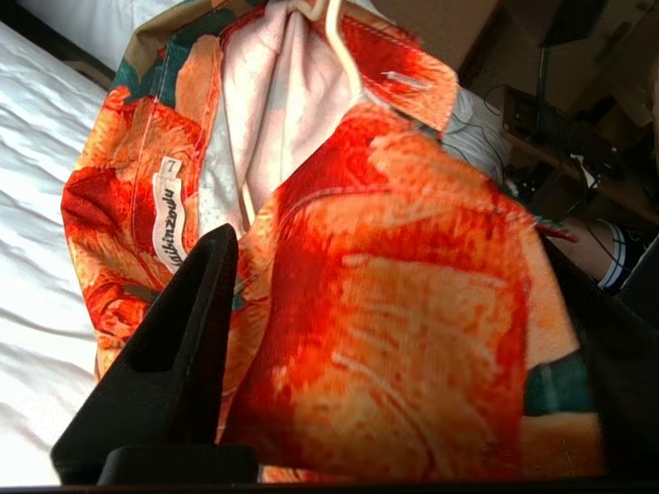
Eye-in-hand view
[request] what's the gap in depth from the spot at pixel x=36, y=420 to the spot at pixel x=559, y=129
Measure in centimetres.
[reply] 78 cm
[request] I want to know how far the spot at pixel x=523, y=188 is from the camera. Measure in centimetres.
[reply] 131 cm
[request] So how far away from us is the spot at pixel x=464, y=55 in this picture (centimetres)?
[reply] 242 cm
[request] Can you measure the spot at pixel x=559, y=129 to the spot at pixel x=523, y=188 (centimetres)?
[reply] 21 cm
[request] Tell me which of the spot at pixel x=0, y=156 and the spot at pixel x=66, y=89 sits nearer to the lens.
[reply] The spot at pixel x=0, y=156
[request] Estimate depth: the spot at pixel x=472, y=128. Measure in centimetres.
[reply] 142 cm
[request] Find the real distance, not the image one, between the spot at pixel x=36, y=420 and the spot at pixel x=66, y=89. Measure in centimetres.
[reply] 59 cm
